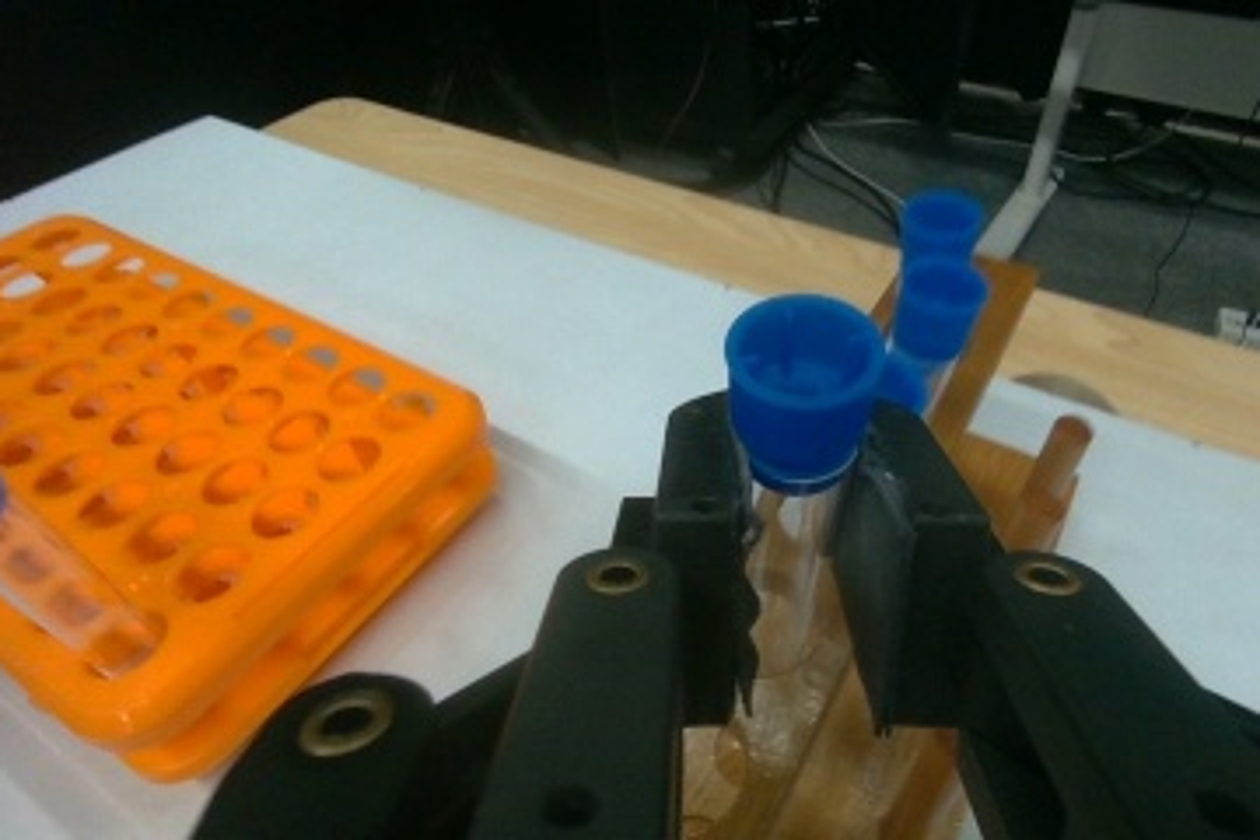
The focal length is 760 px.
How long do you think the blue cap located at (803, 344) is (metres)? 0.019 metres
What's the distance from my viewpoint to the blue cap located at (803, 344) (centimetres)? 7.3 centimetres
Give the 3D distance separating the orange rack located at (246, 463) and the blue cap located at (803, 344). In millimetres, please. 207 millimetres
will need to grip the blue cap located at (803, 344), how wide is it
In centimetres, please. 1.3 centimetres
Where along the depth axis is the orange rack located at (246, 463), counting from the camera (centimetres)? 22.0 centimetres
